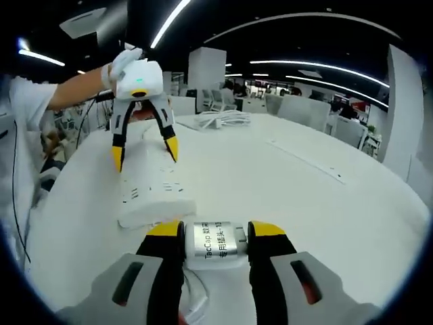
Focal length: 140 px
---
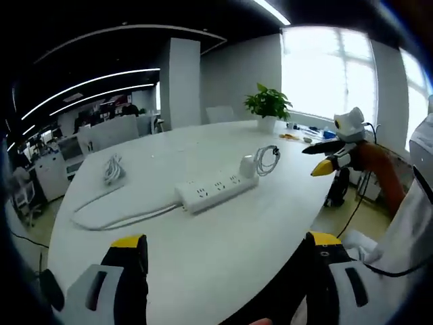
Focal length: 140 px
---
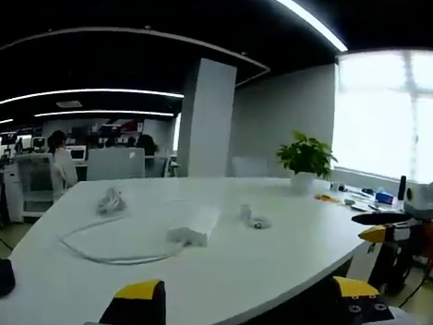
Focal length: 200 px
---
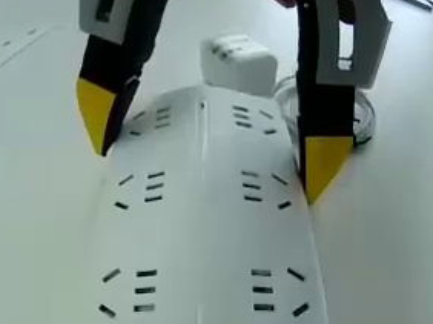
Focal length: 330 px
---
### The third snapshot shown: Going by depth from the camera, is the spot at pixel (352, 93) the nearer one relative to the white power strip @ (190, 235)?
No

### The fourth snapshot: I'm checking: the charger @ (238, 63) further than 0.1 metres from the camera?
Yes

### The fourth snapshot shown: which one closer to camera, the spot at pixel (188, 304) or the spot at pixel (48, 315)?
The spot at pixel (188, 304)

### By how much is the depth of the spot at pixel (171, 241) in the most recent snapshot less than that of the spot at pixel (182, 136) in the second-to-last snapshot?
3.28 metres

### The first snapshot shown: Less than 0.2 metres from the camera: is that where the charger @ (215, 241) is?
Yes

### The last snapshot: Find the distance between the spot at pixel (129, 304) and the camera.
About 0.09 metres

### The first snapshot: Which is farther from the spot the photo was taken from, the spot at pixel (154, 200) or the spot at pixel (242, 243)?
The spot at pixel (154, 200)

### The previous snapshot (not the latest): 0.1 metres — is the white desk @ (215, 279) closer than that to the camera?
No

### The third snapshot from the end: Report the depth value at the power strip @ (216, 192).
About 0.31 metres

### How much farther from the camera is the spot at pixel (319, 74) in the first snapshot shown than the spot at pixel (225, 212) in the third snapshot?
2.61 metres

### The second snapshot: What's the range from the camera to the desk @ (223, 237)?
About 0.23 metres

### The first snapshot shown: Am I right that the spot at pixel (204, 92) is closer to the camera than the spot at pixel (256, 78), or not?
Yes

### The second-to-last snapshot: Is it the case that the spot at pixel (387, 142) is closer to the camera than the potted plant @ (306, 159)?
No

